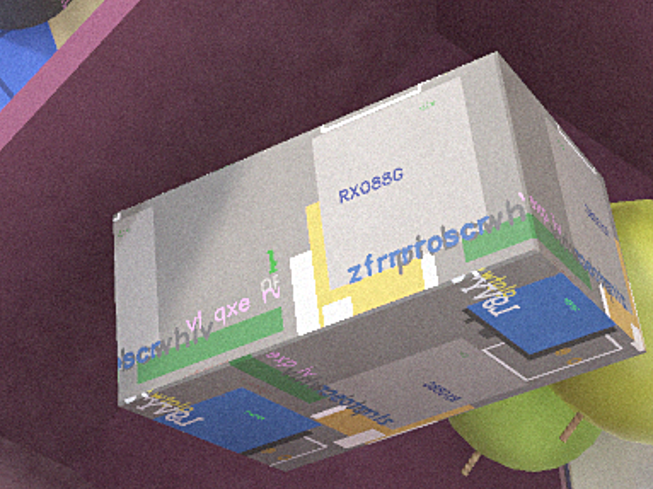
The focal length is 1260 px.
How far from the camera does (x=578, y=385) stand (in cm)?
37.3

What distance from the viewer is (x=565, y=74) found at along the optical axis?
0.513 meters

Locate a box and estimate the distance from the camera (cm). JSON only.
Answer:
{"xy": [372, 275], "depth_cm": 30.8}

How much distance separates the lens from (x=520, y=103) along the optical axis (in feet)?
1.042

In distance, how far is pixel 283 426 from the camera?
363mm

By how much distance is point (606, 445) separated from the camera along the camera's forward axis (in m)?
0.471

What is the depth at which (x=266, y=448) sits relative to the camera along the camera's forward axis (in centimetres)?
37.7

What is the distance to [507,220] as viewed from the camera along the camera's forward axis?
29.3 centimetres
